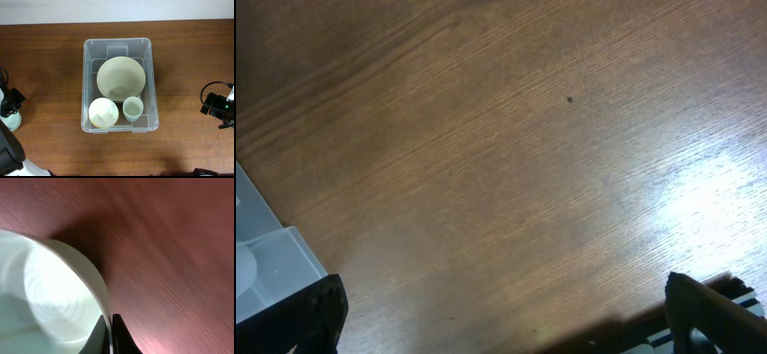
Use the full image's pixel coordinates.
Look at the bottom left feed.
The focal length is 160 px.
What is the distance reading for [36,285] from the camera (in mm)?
122

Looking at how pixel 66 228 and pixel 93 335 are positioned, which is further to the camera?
pixel 66 228

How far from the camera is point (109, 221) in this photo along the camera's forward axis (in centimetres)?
12.0

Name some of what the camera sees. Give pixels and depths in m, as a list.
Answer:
- pale green cup (28, 299): 0.125 m

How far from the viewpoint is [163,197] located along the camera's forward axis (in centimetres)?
11.4

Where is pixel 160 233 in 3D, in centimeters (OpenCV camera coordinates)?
(3.3, -2.5, 12.1)

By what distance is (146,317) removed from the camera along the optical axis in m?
0.14

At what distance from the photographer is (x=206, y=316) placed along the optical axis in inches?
5.50

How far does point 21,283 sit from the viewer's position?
121mm

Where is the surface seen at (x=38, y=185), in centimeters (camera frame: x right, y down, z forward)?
(-5.9, -6.0, 11.6)

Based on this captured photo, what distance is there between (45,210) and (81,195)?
3.1cm

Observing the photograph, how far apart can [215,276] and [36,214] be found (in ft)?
0.49

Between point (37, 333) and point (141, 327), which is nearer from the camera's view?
point (37, 333)

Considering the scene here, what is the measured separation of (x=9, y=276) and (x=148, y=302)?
0.11m

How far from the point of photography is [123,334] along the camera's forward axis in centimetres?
6.8

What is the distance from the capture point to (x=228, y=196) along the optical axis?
11.1 cm

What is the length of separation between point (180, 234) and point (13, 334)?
0.15 m

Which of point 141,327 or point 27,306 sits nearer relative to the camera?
point 27,306
